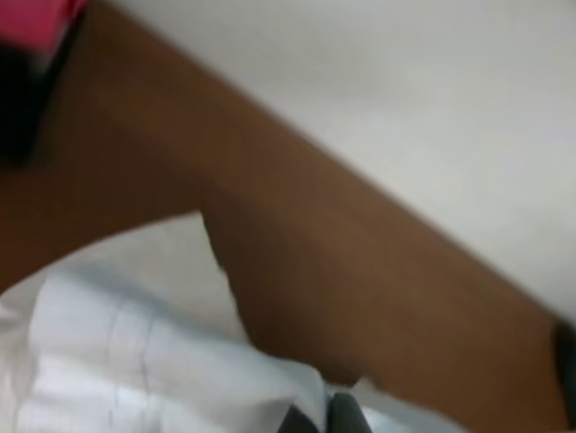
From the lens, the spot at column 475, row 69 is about 64 cm away.
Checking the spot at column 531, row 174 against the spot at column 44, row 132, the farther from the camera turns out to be the spot at column 531, row 174.
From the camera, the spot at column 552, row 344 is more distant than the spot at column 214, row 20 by 24 cm.
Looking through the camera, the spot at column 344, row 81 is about 70 cm away.
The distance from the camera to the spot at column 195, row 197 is 64 cm.
